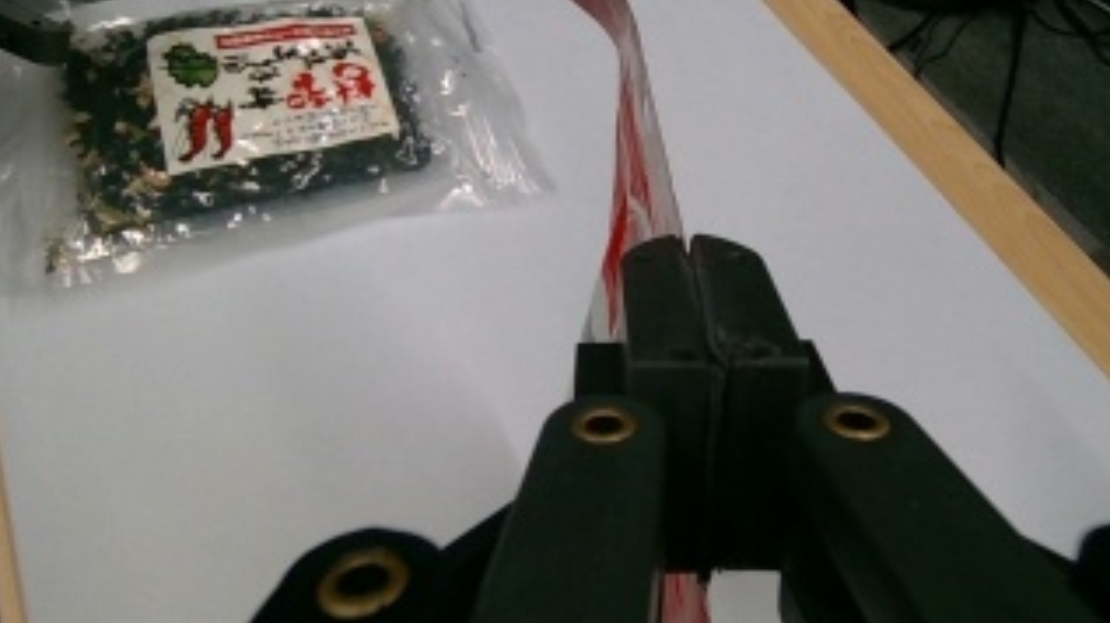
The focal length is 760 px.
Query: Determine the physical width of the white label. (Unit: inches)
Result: In reality, the white label is 4.6 inches wide.
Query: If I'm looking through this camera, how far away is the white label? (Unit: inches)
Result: From the viewpoint of this photo, the white label is 16.9 inches away.
